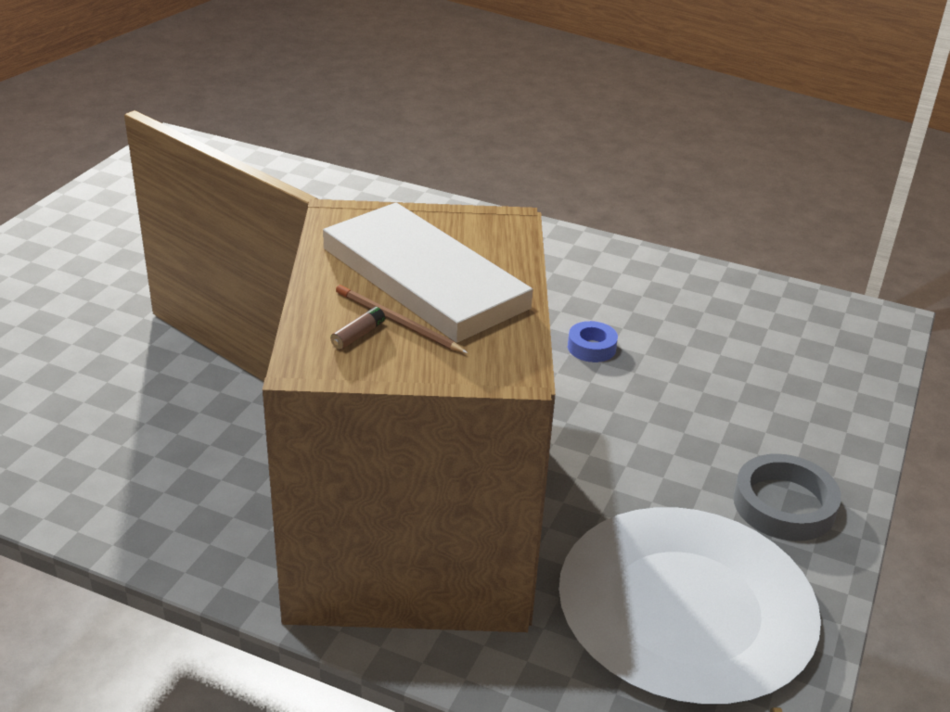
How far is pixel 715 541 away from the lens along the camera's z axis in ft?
3.683

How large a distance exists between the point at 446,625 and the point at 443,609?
0.020 m

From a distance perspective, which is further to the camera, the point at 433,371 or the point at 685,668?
the point at 685,668

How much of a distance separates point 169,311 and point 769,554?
72.7cm

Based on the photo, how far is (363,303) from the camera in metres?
0.972

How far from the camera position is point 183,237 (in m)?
1.285

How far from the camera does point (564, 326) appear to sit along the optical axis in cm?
142.3

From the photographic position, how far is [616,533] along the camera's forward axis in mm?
1123

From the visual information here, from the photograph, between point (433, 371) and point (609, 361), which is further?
point (609, 361)

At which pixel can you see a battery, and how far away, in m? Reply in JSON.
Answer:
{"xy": [357, 328], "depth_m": 0.928}

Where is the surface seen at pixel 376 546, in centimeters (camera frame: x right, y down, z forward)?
(-8.2, 15.7, 97.5)

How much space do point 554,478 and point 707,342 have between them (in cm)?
31.9

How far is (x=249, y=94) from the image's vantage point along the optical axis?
3973mm

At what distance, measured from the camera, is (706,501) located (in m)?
1.183

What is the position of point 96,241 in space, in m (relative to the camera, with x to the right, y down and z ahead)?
(-0.494, -0.149, 1.538)

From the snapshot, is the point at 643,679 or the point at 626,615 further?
the point at 626,615

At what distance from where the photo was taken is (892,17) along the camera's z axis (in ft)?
12.702

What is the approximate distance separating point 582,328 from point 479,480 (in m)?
0.490
